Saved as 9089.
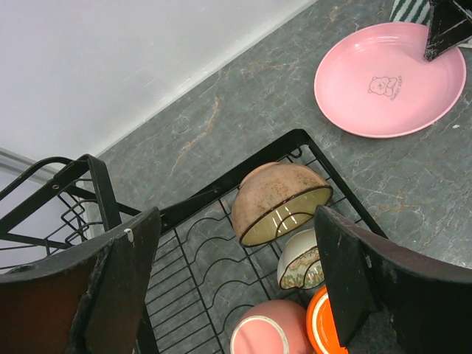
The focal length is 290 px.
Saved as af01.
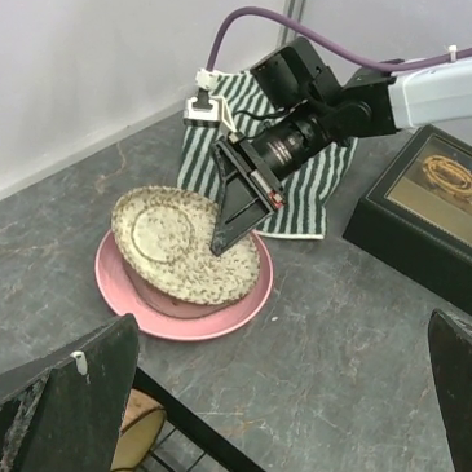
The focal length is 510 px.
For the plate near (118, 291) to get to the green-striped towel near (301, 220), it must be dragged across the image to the right.
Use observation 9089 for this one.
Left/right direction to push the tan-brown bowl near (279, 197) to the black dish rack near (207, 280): left.
